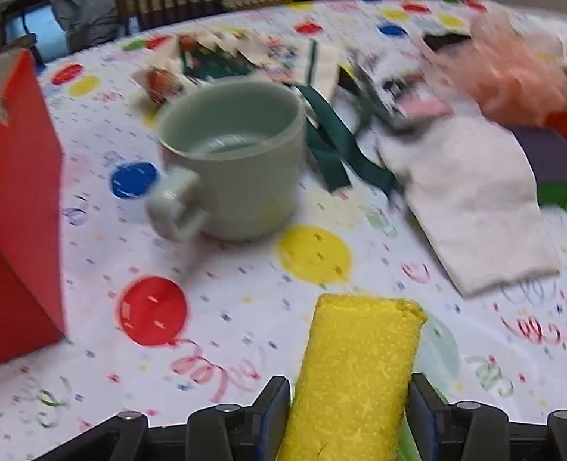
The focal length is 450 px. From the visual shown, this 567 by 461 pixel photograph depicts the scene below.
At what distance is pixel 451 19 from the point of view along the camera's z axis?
58.2 centimetres

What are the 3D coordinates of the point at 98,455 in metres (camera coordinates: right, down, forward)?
(-0.040, 0.044, 0.078)

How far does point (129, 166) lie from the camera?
1.145 feet

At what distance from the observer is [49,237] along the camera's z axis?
0.890ft

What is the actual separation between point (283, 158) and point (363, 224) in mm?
80

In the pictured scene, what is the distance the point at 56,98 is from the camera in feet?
1.499

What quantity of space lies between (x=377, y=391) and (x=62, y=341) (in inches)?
7.73

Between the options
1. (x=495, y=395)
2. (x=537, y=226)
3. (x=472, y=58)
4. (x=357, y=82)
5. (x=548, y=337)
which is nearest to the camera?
(x=495, y=395)

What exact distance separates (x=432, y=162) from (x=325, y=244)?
9.3cm

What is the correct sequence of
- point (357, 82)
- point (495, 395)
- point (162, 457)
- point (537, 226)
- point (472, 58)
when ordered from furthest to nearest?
1. point (357, 82)
2. point (472, 58)
3. point (537, 226)
4. point (495, 395)
5. point (162, 457)

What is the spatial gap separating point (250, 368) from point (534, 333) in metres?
0.162

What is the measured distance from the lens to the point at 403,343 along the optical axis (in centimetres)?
14.0

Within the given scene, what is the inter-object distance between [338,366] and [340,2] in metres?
0.626

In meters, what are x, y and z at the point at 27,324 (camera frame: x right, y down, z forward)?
(-0.145, 0.047, 0.218)

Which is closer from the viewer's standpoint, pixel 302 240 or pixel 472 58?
pixel 302 240

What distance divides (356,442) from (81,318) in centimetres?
19.5

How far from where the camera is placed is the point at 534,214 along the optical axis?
0.882ft

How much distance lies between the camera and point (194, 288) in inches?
10.26

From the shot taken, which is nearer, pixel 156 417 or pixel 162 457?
pixel 162 457

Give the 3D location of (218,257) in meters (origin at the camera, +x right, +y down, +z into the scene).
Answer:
(-0.040, 0.016, 0.277)

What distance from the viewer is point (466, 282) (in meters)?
0.245

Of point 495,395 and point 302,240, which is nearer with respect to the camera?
point 495,395

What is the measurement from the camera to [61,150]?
0.365 meters
